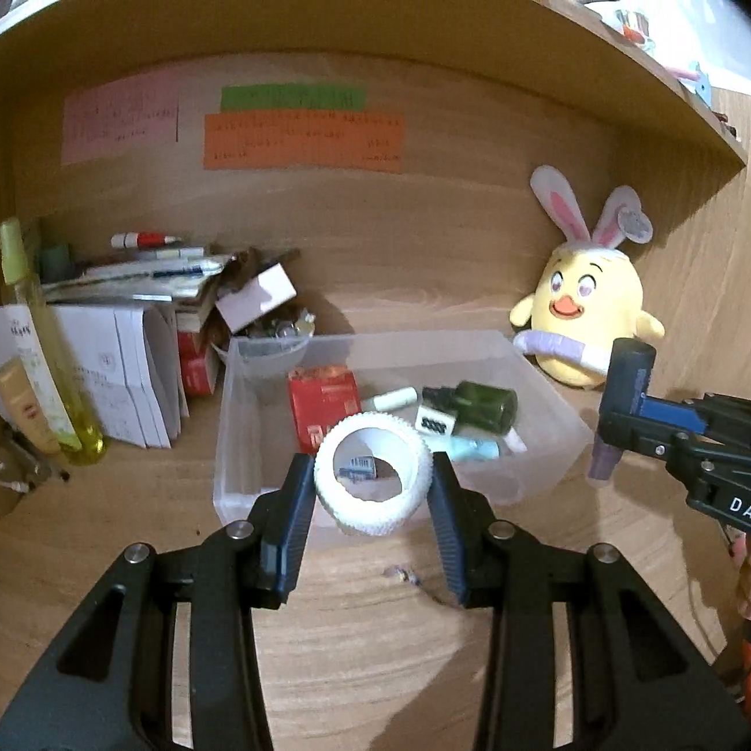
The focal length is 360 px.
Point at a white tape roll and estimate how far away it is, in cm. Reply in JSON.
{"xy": [383, 437], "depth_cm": 12.0}
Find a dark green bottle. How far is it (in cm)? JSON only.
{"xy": [479, 405], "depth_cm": 30.0}
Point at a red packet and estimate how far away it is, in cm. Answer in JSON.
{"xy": [322, 394], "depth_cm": 28.8}
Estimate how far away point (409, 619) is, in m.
0.184
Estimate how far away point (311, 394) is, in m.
0.286
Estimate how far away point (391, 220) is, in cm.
37.2
